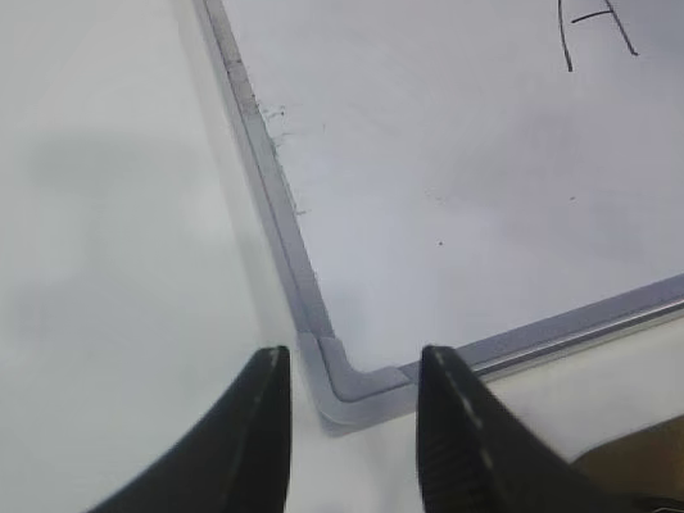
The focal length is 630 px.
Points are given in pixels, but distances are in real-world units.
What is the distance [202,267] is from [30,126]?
145 mm

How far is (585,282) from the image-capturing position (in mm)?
310

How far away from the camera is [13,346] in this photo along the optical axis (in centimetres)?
31.1

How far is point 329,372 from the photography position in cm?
29.6

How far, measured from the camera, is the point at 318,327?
306mm

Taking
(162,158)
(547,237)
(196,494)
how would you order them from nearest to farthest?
(196,494) → (547,237) → (162,158)

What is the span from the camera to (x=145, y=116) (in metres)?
0.37

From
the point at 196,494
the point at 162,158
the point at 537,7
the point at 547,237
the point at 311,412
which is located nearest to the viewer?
the point at 196,494

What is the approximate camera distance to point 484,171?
34.1cm

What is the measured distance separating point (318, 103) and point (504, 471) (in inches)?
12.25

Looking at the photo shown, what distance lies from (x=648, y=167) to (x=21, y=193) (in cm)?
34.1

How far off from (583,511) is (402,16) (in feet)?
1.21

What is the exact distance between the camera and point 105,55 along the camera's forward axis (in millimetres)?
392

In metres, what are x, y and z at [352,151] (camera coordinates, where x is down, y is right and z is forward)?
(-0.058, 0.006, 0.349)

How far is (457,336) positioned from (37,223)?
22.8 cm

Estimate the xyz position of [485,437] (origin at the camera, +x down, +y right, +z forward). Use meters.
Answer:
(0.024, 0.019, 0.086)

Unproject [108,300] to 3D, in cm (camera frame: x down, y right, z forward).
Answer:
(2.2, -11.7, 31.9)

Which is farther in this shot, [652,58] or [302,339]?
[652,58]

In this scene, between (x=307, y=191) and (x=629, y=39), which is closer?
(x=307, y=191)

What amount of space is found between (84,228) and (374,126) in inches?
6.61

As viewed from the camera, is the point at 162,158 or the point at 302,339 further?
the point at 162,158

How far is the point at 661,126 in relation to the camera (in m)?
0.35

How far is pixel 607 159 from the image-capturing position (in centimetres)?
34.0
